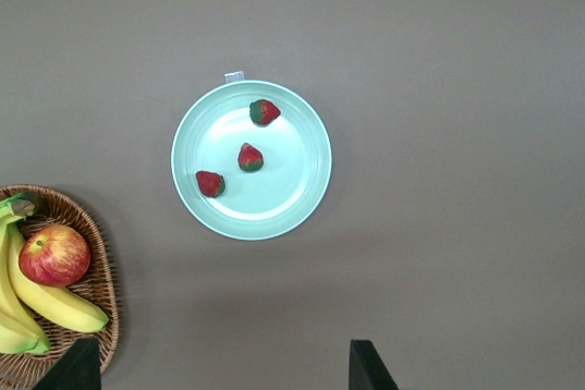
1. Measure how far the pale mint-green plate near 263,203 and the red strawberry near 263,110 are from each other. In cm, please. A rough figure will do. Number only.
12
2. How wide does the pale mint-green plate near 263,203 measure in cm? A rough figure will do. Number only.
20
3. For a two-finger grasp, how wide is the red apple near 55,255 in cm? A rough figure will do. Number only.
8
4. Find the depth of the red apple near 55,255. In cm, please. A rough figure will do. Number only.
49
